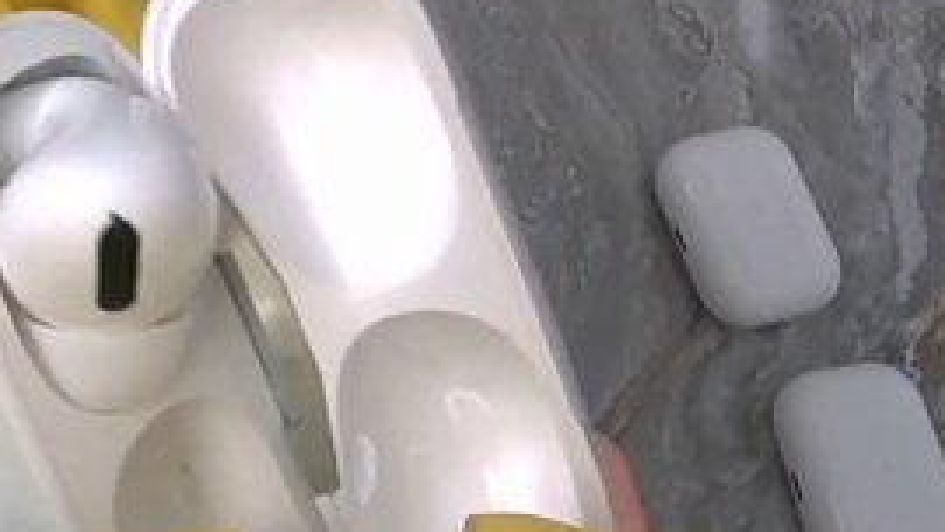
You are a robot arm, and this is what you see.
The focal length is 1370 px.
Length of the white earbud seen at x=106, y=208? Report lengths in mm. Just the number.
22
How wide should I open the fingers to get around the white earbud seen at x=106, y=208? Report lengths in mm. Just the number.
15
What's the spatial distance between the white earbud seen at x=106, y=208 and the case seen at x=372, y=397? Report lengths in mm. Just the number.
29
